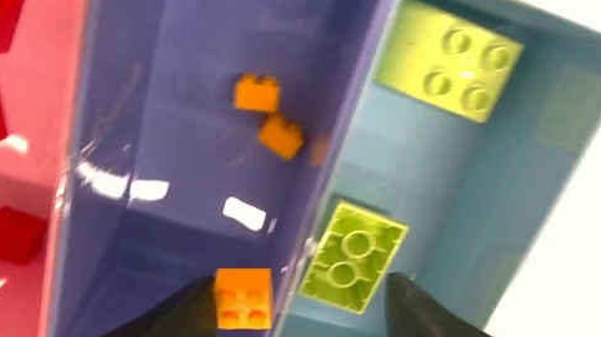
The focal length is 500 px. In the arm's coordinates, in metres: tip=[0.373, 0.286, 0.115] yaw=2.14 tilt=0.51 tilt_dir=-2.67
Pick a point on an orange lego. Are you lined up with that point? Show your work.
Orange lego: at (243, 290)
Where the gripper would land: (300, 267)
Offset right in the picture: about -0.017 m
Offset up in the picture: about 0.004 m
Picture right, in the arm's axes = (cos(yaw), sin(yaw)) = (cos(2.14), sin(2.14)) = (-0.539, 0.842)
Picture up, in the arm's axes = (-sin(yaw), cos(yaw)) = (-0.842, -0.539)
Move = offset right * picture right + offset up * picture up = -0.017 * (-0.539, 0.842) + 0.004 * (-0.842, -0.539) = (0.006, -0.016) m
Goal = tip + move = (0.373, 0.286) + (0.006, -0.016) = (0.379, 0.270) m
Distance to move = sqrt(0.006^2 + (-0.016)^2) = 0.017 m
Lined up (within 0.02 m)? 0.017 < 0.02, so yes
